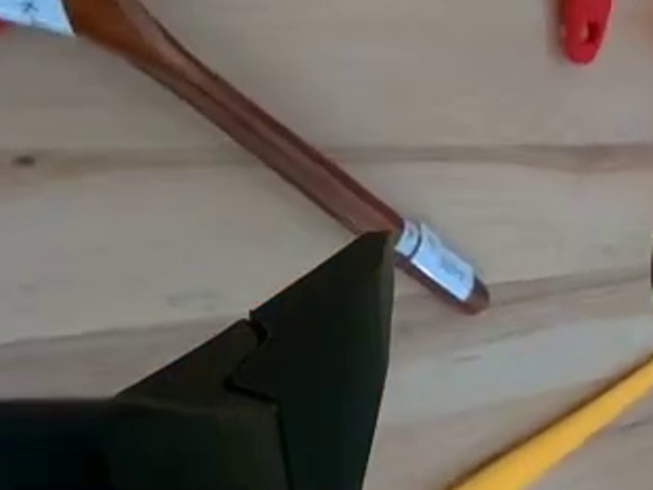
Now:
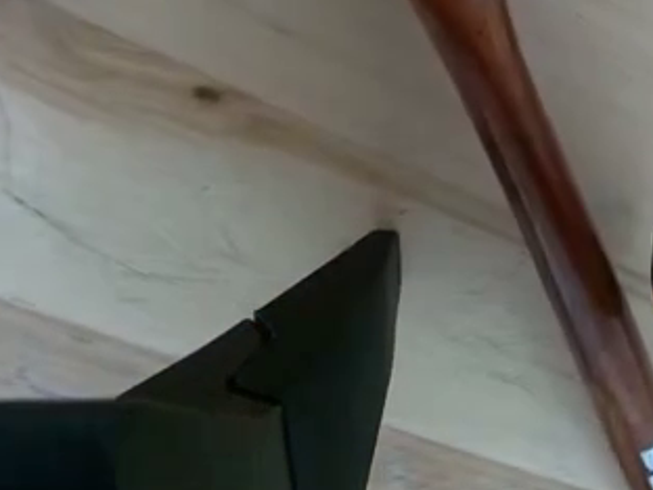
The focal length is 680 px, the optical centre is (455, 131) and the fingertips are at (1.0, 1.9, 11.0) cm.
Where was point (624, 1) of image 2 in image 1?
[242, 2]
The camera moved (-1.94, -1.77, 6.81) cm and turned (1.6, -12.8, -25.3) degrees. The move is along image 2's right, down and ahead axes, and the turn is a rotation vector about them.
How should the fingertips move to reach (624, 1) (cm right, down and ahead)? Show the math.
Match in image 1: (242, 2)
Lens distortion: small
Without the rotation = (242, 2) rotated by (-1.6, 12.8, 25.3) degrees = (464, -18)
Shift in x = 464 - 624 = -160 px
Pixels from centre = 464 - 455 = 9 px
Depth = (focal length * move right - pixels from centre * move ahead) / shift = (680 * (-1.94) - 9 * 6.81) / (-160) = (-1319.2 - 61.29) / (-160) = -1380.49 / (-160) = 8.6 cm
Right of the camera = (x - centre x) * depth / focal length = (624 - 455) * 8.6 / 680 = 2.1 cm
Down from the camera = (y - centre y) * depth / focal length = (1 - 131) * 8.6 / 680 = -1.6 cm
Offset = (right, down, depth) - fingertips = (2.1, -1.6, 8.6) - (1.0, 1.9, 11.0) = (1.1, -3.5, -2.4) cm
Is that point where the fingertips would close? no
